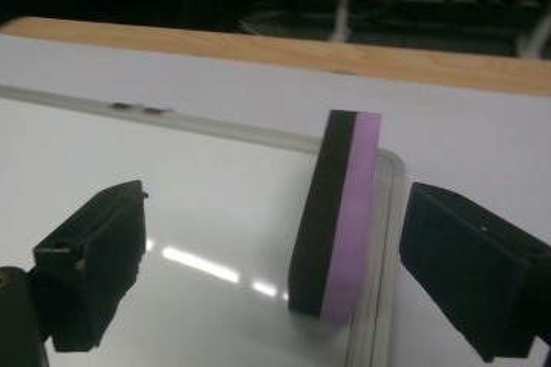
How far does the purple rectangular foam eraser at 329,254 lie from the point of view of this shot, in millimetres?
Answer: Somewhere near 133 millimetres.
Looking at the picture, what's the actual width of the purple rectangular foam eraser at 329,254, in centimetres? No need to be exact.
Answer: roughly 3 centimetres
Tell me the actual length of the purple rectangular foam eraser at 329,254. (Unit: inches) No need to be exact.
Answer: 4 inches or so.
